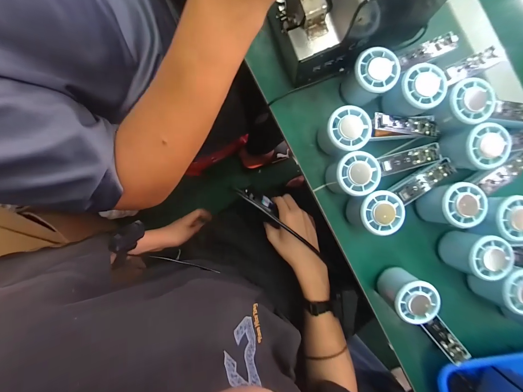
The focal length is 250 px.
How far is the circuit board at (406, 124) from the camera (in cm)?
32.8
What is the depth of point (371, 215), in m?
0.310
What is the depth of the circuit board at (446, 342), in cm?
34.3
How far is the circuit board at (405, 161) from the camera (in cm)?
33.3
